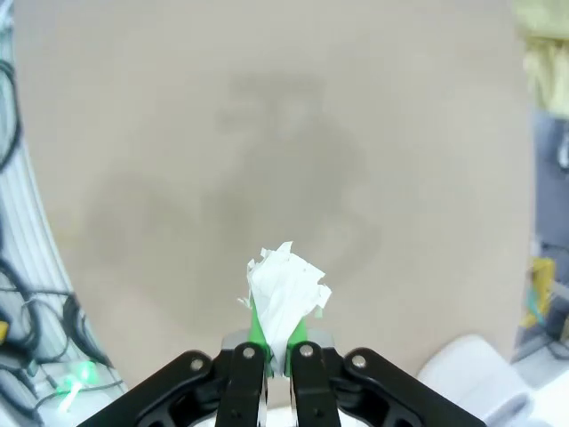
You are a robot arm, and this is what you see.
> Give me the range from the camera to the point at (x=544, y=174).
1322 millimetres.
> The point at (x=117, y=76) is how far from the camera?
268 millimetres.
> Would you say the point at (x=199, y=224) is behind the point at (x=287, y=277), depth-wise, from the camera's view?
Yes.
